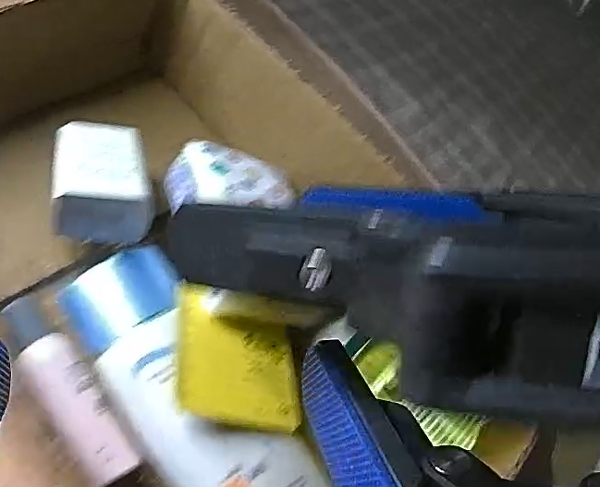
### Distance of the surface at 228,236 relative to the open cardboard box @ 228,45?
A: 619 millimeters
B: 96 millimeters
C: 179 millimeters
D: 333 millimeters
C

### Depth check: which is nearer the camera, the white sunscreen bottle @ 246,470 or the white charger @ 101,173?
A: the white charger
B: the white sunscreen bottle
B

### Please report the distance between the lens and the small yellow box @ 236,363.
A: 402 millimeters
B: 188 millimeters
B

### How much distance separates the camera from the patterned tissue pack @ 228,173?
A: 422 millimeters
B: 805 millimeters
C: 221 millimeters
C

### Tell me if the open cardboard box @ 228,45 is nearer to the camera than 500 millimeters.
A: No
B: Yes
B

### Can you measure the white sunscreen bottle @ 246,470 to the surface at 360,290?
A: 57 millimeters
B: 454 millimeters
C: 228 millimeters
D: 114 millimeters
D

